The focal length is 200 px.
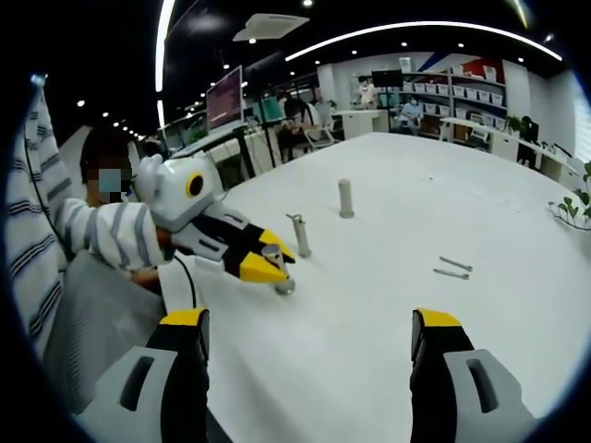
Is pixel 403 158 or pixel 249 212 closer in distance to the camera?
pixel 249 212

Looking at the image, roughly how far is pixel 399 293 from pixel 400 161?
47.9 centimetres

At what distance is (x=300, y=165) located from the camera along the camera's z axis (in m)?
0.634

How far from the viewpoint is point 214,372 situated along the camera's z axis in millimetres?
145

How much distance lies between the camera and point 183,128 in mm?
4062

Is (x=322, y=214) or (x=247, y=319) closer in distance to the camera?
(x=247, y=319)

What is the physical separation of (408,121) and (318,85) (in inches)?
123.56

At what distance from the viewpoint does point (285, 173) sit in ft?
1.964

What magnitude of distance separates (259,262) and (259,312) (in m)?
0.067

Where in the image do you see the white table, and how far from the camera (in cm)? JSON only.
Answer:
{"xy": [387, 305], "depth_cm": 18.5}

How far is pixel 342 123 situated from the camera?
3214 mm

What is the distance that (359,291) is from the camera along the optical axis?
20.9 centimetres

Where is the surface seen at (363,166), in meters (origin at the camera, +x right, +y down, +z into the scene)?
(0.170, -0.173, 0.535)

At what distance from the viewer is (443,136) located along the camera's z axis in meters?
2.211

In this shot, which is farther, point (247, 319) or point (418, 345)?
point (247, 319)

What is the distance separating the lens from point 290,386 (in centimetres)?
13.2

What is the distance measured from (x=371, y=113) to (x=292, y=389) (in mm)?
3877

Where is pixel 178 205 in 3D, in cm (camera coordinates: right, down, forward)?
(-12.5, -2.1, 16.6)
